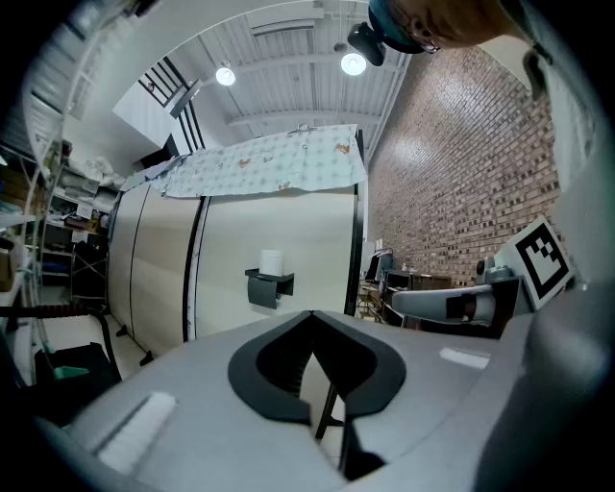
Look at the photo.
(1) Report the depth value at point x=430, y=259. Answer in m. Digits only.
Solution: 1.83
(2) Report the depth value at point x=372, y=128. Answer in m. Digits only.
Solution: 4.07
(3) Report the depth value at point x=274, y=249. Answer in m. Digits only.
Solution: 0.64
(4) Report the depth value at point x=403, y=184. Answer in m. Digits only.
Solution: 2.77
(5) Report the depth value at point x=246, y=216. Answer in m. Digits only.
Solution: 0.71
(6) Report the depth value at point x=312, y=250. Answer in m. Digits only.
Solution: 0.59
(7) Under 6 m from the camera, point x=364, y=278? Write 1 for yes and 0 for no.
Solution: 1
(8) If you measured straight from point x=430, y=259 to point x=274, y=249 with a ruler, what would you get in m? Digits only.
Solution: 2.38
